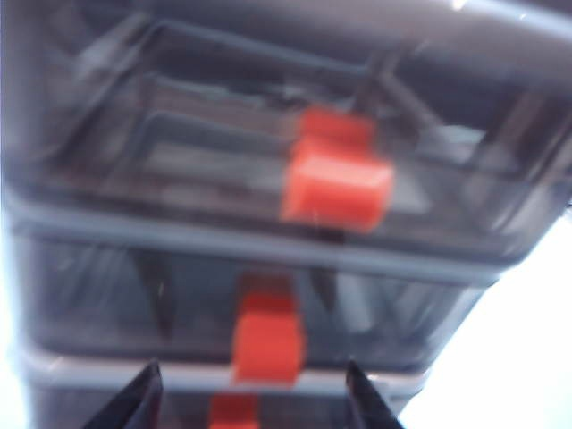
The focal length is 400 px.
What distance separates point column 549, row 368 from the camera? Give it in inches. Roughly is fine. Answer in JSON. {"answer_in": 9}
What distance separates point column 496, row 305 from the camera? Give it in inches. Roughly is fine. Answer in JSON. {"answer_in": 11}
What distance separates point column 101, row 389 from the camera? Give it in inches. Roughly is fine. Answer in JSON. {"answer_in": 4}
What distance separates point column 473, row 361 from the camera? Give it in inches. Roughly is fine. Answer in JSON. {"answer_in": 9}
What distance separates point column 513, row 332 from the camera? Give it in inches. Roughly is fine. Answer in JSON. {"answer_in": 10}
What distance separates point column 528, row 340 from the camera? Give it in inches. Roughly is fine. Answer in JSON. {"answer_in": 10}
